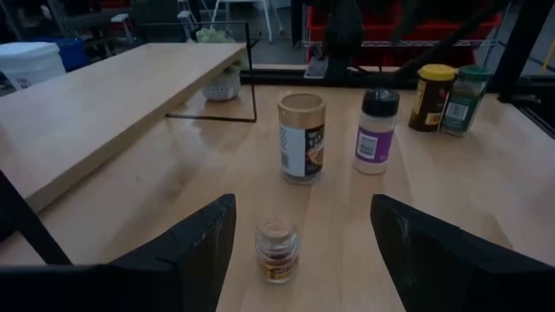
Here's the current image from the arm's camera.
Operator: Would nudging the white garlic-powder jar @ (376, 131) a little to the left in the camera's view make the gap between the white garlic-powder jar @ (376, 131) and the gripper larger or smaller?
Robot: smaller
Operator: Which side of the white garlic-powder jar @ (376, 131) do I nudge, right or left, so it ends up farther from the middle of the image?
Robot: left
